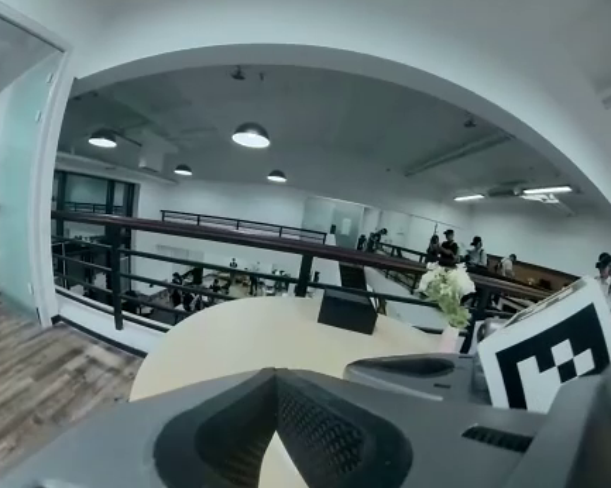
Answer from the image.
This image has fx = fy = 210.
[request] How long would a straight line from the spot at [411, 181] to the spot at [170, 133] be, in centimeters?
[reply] About 714.3 centimeters.
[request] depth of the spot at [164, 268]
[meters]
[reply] About 5.709 meters.
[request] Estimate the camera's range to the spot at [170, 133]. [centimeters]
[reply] About 468.4 centimeters.
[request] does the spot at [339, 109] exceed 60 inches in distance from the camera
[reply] Yes.
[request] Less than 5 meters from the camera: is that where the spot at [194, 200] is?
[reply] No.
